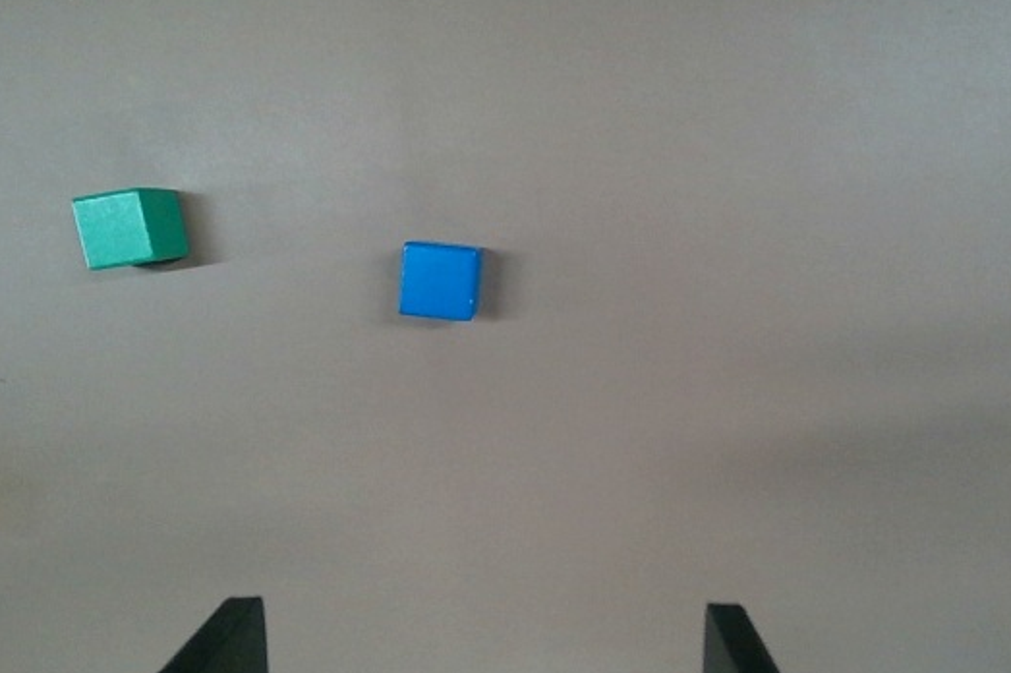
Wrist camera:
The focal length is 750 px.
**Is the blue block at pixel (441,273) narrow enough to fit in a gripper that opens to 98 mm?**
yep

**Horizontally in the photo, is the path from the blue block at pixel (441,273) to the green cube at pixel (132,225) to the right or to the left?**
left

